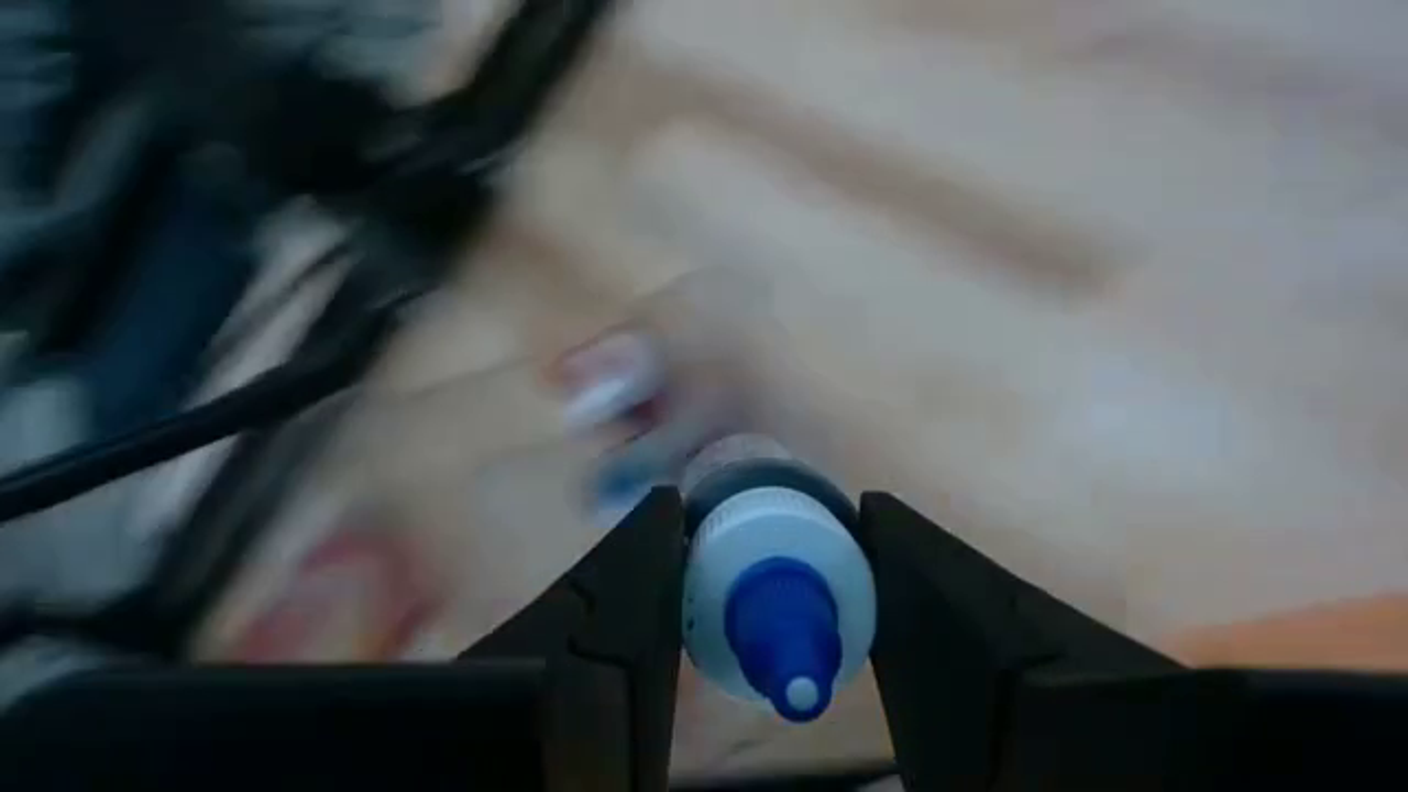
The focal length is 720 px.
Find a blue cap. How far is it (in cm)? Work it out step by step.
Pixel: (779, 617)
Opposite edges: (729, 639), (839, 639)
Apparent size = 839 - 729 = 110 px
Actual size: about 1.2 cm
Distance from the camera = focal length * actual size / apparent size = 720 * 1.2 / 110 = 7.9 cm
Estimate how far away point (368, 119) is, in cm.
50.6
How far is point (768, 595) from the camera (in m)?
0.08
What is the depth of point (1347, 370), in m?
0.26
